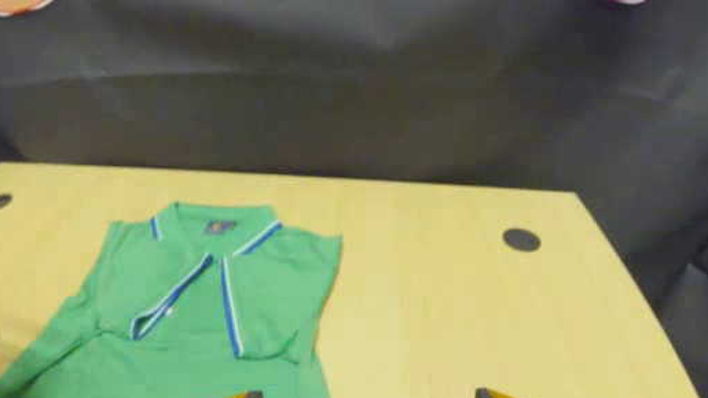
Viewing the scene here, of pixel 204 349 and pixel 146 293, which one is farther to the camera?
pixel 146 293

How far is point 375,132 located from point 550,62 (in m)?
0.29

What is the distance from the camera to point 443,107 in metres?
0.63

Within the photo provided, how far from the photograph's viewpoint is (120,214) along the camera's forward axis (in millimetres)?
589

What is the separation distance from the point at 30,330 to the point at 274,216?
358 mm

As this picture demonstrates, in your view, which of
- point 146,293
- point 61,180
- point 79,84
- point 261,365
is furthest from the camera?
point 61,180

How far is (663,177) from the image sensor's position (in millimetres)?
652

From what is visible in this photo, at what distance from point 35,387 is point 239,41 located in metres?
0.56

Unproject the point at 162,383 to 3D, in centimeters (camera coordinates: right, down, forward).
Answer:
(-17.2, 18.5, 33.3)

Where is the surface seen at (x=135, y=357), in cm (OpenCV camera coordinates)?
(-20.8, 16.8, 35.5)

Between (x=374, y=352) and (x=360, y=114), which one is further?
(x=360, y=114)

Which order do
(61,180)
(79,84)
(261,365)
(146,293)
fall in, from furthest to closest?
(61,180) → (79,84) → (146,293) → (261,365)

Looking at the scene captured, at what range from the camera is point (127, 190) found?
2.152 feet

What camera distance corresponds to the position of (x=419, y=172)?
70.4 cm

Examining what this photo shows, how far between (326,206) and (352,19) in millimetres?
305

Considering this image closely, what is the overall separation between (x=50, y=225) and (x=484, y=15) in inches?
28.32

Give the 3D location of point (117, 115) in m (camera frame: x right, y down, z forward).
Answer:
(-0.397, -0.160, 0.652)

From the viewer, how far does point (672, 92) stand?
567mm

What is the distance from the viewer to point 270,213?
59.2cm

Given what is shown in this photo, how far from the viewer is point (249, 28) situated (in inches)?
22.64

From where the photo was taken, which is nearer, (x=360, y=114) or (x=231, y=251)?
(x=231, y=251)

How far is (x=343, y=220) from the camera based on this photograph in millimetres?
606

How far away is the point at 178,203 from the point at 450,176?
1.404 feet
